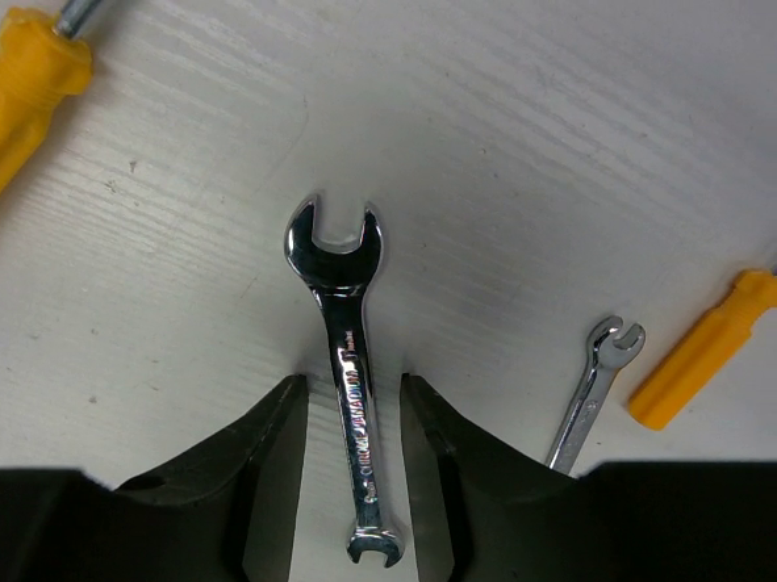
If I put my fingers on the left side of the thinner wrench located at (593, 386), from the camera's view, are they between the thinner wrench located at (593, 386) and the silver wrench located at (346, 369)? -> yes
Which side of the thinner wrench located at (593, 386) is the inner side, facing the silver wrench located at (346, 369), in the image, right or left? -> left
